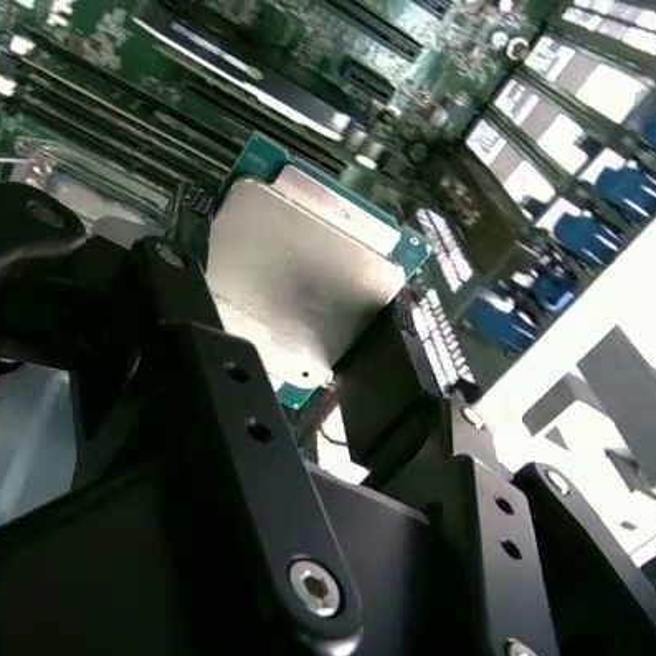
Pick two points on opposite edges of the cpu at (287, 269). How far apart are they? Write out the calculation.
True size ≈ 4.3 cm
Edges: (211, 220), (367, 322)
Apparent size = sqrt((367 - 211)^2 + (322 - 220)^2) = 186 px
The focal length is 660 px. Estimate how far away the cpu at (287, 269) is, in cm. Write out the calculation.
Depth = focal length * true size / apparent size = 660 * 4.3 / 186 = 15.3 cm
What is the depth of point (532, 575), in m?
0.090
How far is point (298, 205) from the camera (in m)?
0.136
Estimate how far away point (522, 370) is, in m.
0.224
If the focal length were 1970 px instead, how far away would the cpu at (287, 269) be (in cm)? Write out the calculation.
Depth = focal length * true size / apparent size = 1970 * 4.3 / 186 = 45.5 cm
